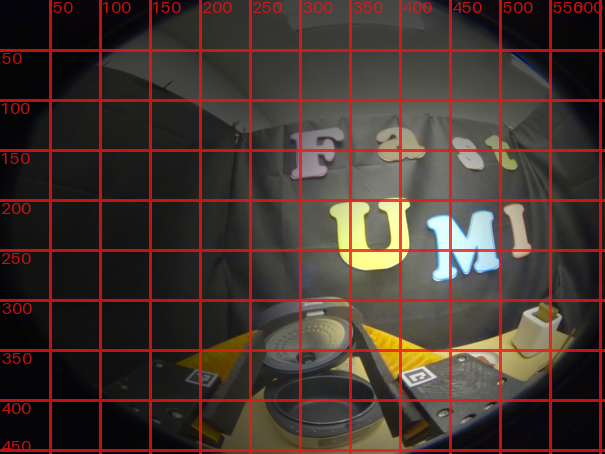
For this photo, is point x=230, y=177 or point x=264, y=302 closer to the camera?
point x=264, y=302

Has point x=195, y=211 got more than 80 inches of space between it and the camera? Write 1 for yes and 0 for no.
0

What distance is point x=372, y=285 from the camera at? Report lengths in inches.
29 inches

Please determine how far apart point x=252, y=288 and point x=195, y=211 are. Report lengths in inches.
19 inches

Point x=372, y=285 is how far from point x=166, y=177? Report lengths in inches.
40 inches

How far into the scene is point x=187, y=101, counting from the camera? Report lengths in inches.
32 inches

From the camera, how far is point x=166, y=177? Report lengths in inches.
28 inches

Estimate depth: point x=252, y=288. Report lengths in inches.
35 inches

